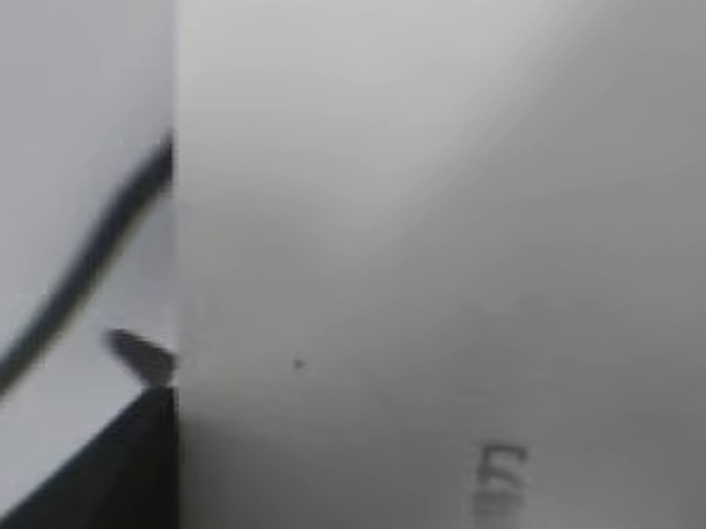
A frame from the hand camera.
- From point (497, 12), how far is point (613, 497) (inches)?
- 1.7 inches
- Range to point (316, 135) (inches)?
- 3.9 inches
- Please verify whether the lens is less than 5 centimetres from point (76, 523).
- Nope
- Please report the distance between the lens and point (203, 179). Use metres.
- 0.103 metres
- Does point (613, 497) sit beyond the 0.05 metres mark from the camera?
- Yep
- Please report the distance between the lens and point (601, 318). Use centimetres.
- 9.9 centimetres
